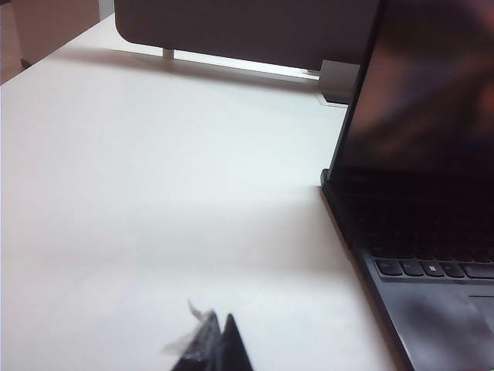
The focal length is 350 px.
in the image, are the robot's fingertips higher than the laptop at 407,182 no
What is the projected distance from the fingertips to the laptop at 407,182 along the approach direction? 28.9 cm
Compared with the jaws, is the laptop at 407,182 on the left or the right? right
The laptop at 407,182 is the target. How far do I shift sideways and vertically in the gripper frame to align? 18.1 cm to the right, 11.0 cm down
